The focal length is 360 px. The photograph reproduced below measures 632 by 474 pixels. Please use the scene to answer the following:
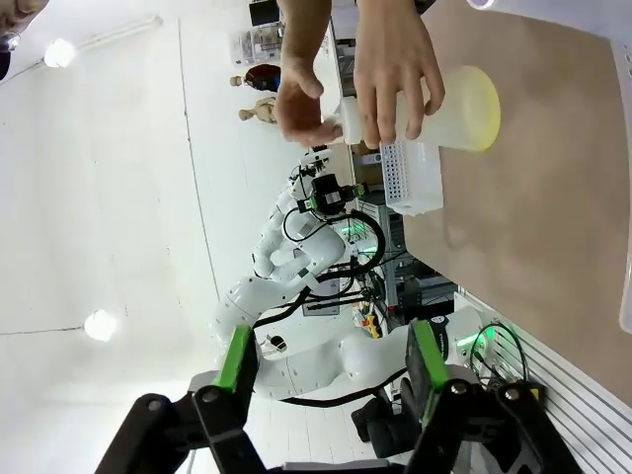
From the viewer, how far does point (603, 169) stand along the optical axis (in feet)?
0.985

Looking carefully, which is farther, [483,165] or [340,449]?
[340,449]

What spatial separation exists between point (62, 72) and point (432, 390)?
17.842 feet

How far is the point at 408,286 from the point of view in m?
2.165

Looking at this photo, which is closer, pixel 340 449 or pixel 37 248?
pixel 340 449

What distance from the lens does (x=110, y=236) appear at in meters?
4.082

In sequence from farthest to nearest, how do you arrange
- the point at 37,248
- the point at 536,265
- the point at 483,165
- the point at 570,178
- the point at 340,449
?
the point at 37,248
the point at 340,449
the point at 483,165
the point at 536,265
the point at 570,178

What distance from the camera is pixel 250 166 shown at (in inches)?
166.34

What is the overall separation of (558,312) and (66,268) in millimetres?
5200

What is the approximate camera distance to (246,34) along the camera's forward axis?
12.840 feet

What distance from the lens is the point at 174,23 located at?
3734 mm

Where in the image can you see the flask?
(453, 108)

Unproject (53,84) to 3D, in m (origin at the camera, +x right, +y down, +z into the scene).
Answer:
(-3.581, -2.148, 3.549)

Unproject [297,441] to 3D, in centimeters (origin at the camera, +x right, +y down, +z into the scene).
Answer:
(-19.9, 191.5, 308.4)

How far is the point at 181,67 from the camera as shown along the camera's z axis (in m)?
3.869

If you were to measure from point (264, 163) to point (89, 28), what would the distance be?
299.7 centimetres

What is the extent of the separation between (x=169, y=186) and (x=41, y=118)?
220.2cm

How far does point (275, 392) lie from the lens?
2.773 feet
